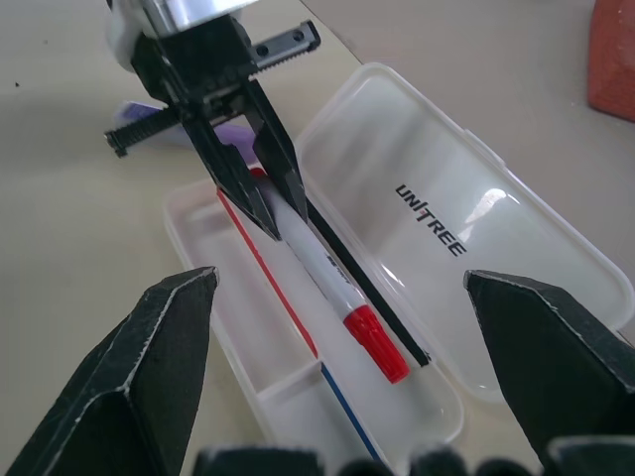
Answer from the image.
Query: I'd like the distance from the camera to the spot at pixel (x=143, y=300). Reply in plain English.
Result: Close to 0.074 m.
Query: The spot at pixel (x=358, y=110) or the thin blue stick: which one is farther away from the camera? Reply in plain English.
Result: The spot at pixel (x=358, y=110), it's more distant.
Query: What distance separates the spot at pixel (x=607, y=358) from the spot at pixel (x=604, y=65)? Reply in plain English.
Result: Around 0.402 m, point to point.
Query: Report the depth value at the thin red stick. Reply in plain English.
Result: The depth is 0.236 m.
